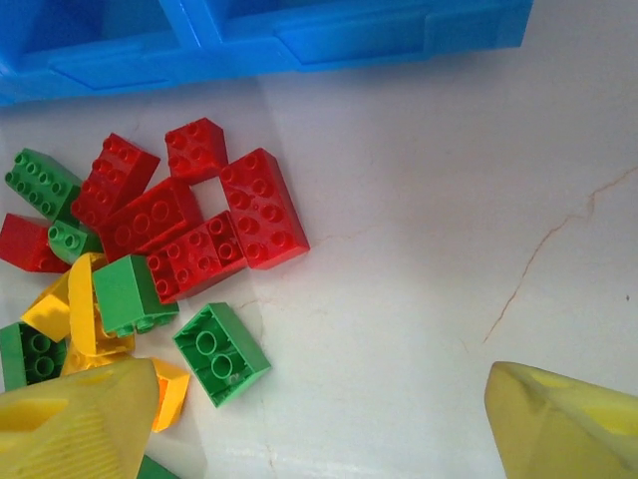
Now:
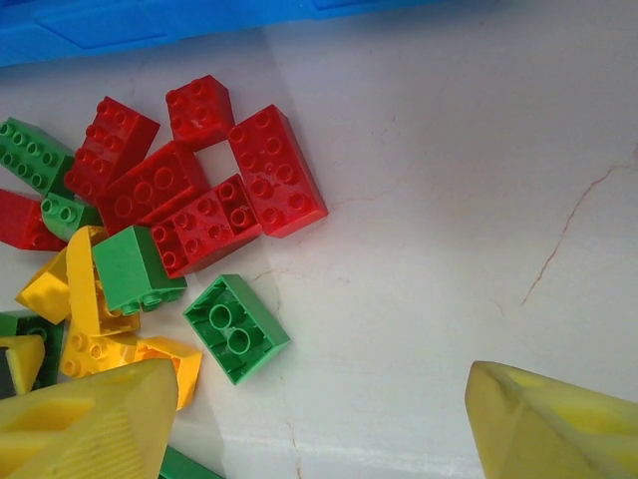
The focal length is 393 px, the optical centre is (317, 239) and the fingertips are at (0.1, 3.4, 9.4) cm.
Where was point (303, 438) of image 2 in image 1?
[280, 460]
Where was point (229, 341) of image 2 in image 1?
[213, 366]
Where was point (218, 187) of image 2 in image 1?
[209, 221]
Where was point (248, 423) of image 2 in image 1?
[230, 444]
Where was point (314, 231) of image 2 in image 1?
[297, 264]
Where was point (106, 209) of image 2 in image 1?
[107, 237]
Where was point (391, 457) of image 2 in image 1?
out of view
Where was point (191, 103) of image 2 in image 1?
[188, 143]
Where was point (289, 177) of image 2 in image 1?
[273, 215]
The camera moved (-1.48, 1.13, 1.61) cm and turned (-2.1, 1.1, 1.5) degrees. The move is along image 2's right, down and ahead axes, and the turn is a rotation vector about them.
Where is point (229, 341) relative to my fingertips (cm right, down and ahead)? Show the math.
Match in image 1: (213, 366)
Lens distortion: small
With the camera's turn undone = (213, 366) rotated by (2.1, -1.1, -1.5) degrees = (209, 354)
Disparity in x = 209 - 229 = -20 px
Pixels from centre = 209 - 317 = -108 px
Depth = (focal length * move right - pixels from centre * move ahead) / disparity = (393 * (-1.48) - (-108) * 1.61) / (-20) = (-581.64 - (-173.88)) / (-20) = -407.76 / (-20) = 20.4 cm
Right of the camera = (x - centre x) * depth / focal length = (229 - 317) * 20.4 / 393 = -4.6 cm
Down from the camera = (y - centre y) * depth / focal length = (341 - 239) * 20.4 / 393 = 5.3 cm
From the fingertips = (right, down, depth) - fingertips = (-4.6, 5.3, 20.4) - (0.1, 3.4, 9.4) = (-4.7, 1.9, 11.0) cm
Would closing now pinch that exact spot? no
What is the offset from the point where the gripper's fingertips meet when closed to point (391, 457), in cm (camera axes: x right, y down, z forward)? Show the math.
Match in image 1: out of view, so can't triangulate
Depth ≈ 19.2 cm
Right of the camera ≈ 3.7 cm
Down from the camera ≈ 10.8 cm
From the fingertips = (right, down, depth) - fingertips = (3.7, 10.8, 19.2) - (0.1, 3.4, 9.4) = (3.6, 7.4, 9.8) cm
Would closing now pinch that exact spot? no
